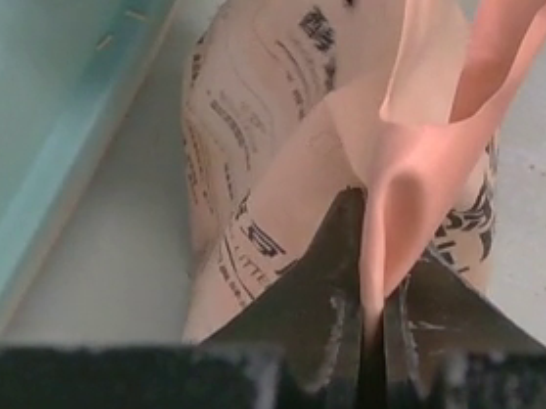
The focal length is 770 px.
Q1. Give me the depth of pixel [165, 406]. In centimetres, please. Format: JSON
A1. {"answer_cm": 3.6}

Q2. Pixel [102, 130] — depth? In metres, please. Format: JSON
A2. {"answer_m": 0.314}

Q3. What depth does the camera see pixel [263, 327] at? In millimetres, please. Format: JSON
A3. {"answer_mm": 89}

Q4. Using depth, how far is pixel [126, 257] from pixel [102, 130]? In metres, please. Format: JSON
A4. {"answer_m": 0.093}

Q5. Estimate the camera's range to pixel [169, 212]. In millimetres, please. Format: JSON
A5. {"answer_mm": 390}

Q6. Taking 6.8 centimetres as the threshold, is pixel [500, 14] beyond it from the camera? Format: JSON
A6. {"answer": true}

